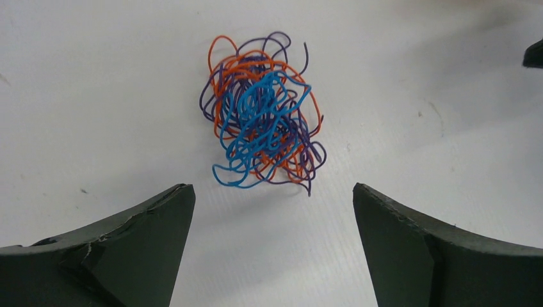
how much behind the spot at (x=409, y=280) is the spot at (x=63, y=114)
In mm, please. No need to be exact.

150 mm

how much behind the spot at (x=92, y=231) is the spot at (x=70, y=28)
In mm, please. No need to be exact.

158 mm

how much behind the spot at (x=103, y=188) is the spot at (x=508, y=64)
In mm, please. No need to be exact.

37 mm

